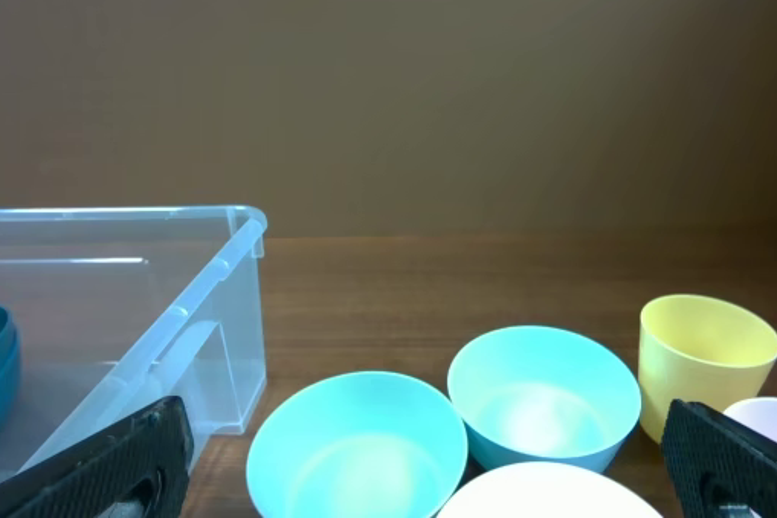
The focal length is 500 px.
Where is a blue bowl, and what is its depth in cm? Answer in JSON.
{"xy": [357, 454], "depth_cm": 31.7}
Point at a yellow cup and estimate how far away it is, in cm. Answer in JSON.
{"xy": [710, 344], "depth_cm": 33.8}
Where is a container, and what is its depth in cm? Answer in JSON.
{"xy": [124, 283], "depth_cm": 35.7}
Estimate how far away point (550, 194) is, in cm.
63.0
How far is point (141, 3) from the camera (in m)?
0.51
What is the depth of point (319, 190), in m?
0.61
